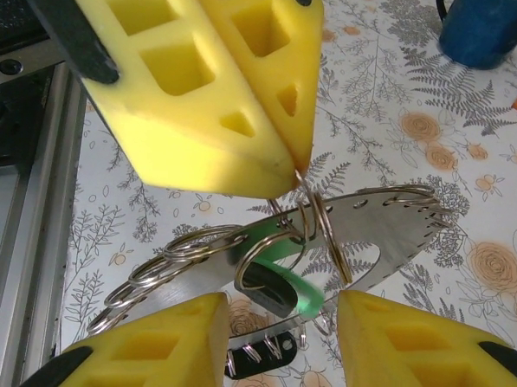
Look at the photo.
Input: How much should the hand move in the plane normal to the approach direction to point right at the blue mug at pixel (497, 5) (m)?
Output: right 0.218 metres; up 0.087 metres
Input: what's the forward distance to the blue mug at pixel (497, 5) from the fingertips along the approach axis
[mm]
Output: 304 millimetres
